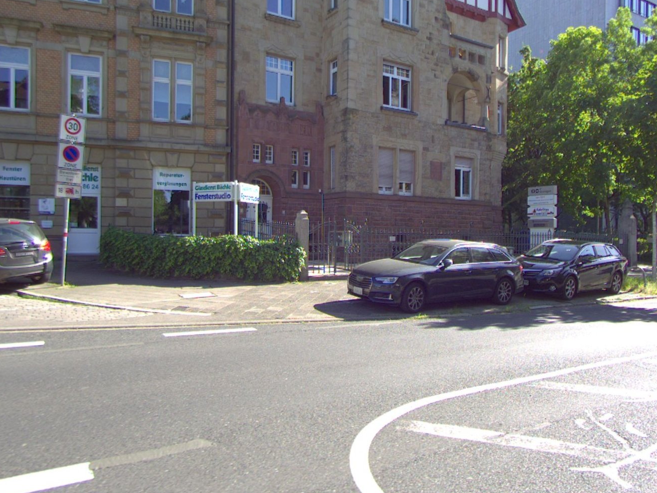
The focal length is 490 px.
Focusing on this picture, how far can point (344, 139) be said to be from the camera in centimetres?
1980

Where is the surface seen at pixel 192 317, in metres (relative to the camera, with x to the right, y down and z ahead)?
(-2.37, 1.19, 8.55)

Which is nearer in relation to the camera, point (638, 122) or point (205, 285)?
point (205, 285)

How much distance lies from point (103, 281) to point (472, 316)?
8.41 m

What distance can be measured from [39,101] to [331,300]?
13347 mm

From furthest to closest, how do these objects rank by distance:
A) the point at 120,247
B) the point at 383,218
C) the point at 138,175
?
the point at 383,218 > the point at 138,175 > the point at 120,247

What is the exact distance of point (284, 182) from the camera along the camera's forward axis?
2037cm

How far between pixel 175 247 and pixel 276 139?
812cm

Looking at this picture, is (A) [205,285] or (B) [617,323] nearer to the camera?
(B) [617,323]

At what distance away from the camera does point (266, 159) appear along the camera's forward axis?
19.9 m

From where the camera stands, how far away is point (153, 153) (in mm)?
18107

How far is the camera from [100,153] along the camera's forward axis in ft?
57.9

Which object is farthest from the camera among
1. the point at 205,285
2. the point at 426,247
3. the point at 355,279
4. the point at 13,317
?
the point at 426,247

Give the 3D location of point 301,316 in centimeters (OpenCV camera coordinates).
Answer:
(-48, 121, 892)

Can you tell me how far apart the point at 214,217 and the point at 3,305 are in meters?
10.4

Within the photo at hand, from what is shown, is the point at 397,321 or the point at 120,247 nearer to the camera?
the point at 397,321

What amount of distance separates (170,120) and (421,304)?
12240 millimetres

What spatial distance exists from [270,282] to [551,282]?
7377 mm

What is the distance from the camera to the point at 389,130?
20.9 meters

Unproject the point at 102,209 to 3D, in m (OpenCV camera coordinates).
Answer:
(-8.26, -1.29, 17.75)

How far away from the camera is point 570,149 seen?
32.3 m

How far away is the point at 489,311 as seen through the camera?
412 inches

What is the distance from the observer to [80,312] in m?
8.79
